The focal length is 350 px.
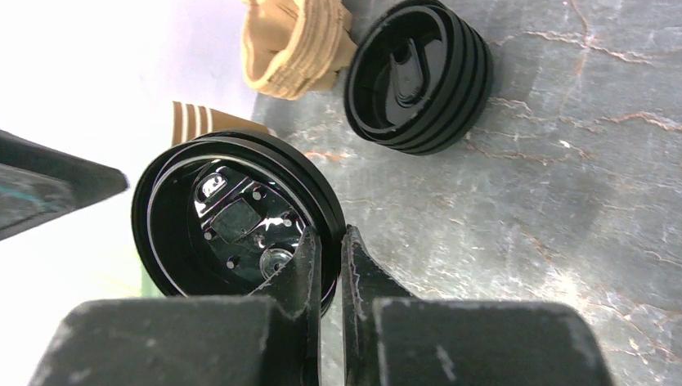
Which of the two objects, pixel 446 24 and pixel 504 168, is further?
pixel 504 168

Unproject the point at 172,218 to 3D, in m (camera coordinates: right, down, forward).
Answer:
(-0.074, 0.011, 0.155)

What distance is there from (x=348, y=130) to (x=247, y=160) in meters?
0.220

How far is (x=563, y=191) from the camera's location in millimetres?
187

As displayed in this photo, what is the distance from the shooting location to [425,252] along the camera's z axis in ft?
0.841

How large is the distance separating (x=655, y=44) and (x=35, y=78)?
61.3cm

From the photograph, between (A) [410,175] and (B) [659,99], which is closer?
(B) [659,99]

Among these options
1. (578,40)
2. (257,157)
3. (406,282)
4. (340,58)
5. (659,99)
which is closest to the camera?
(257,157)

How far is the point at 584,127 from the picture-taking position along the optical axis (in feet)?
0.596

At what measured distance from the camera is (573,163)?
184 mm

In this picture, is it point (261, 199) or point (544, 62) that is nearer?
point (261, 199)

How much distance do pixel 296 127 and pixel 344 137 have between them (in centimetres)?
9.8

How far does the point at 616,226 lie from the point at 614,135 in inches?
1.74

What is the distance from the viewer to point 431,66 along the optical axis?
0.216 m

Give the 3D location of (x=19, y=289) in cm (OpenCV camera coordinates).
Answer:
(-51.2, 15.3, 55.2)

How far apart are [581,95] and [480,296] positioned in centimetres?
12.7

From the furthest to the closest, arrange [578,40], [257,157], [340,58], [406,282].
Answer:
[340,58]
[406,282]
[578,40]
[257,157]

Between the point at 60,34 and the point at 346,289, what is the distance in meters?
0.553

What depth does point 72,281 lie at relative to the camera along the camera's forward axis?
1.939 feet

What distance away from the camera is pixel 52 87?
46.0 centimetres

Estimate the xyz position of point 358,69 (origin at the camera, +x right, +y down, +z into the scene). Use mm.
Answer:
(12, -86, 246)

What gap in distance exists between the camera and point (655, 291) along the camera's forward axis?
0.156m

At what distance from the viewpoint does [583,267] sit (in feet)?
0.582
